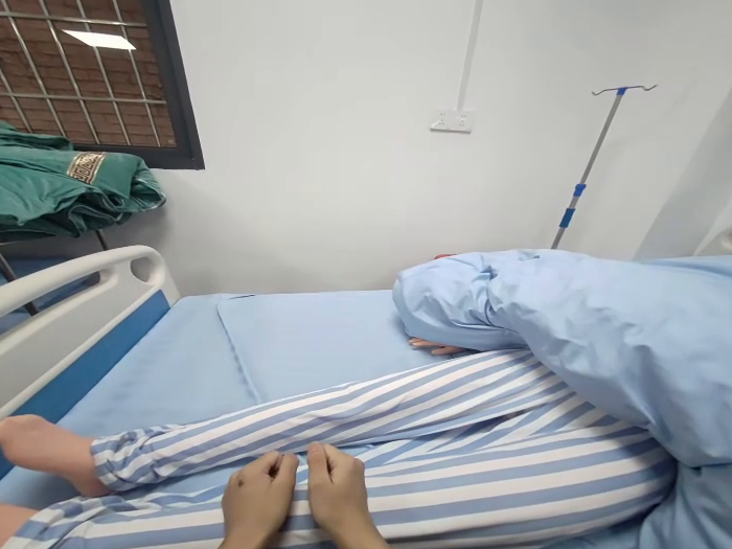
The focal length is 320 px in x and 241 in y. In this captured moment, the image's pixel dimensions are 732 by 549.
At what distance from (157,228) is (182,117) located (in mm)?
597

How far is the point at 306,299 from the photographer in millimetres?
1036

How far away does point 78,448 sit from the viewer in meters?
0.407

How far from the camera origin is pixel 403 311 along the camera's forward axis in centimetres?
79.9

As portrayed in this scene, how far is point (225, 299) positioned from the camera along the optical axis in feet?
3.350

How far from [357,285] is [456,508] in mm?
1292

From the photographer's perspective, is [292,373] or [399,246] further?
[399,246]

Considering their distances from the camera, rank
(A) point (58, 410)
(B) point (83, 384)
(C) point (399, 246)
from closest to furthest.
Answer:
(A) point (58, 410) < (B) point (83, 384) < (C) point (399, 246)

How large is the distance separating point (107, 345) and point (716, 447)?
3.191ft

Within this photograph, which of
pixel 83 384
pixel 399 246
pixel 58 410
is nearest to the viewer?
pixel 58 410

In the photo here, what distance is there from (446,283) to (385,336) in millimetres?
256

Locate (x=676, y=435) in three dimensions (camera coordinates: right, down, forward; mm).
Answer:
(340, 232, 328)

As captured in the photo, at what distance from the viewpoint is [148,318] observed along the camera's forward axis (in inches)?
34.37

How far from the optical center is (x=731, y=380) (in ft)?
0.984

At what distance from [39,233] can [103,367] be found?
739mm

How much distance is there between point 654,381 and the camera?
1.131 ft

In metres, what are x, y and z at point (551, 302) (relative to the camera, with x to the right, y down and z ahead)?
(0.287, 0.059, 0.489)

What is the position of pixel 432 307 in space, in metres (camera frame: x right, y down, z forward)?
(0.147, 0.098, 0.698)

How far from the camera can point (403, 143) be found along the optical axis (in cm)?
134.6

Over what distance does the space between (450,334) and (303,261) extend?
94.2 centimetres

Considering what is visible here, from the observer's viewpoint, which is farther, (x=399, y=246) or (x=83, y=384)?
(x=399, y=246)

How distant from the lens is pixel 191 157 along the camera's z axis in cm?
132.1
